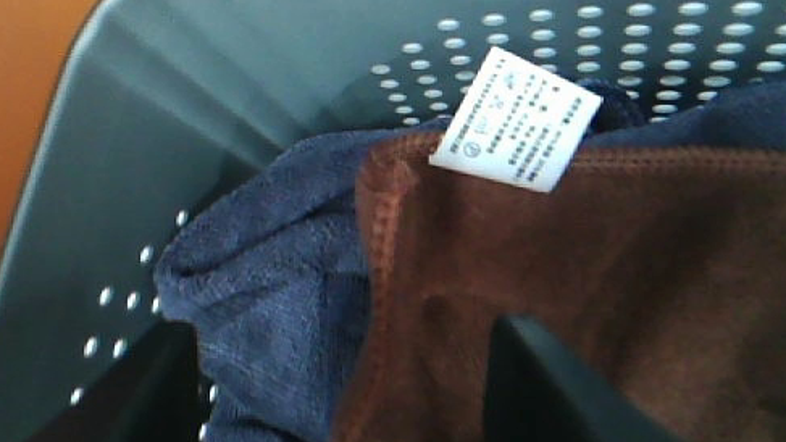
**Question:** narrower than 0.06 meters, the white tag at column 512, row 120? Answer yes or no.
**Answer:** yes

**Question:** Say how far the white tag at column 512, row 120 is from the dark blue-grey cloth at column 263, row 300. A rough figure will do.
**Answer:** Just about 0.07 meters.

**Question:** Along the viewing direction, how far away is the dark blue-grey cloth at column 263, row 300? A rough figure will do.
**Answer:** Somewhere near 0.19 meters.

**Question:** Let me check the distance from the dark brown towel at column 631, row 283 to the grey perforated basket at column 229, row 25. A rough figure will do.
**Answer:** Estimated: 0.10 meters.

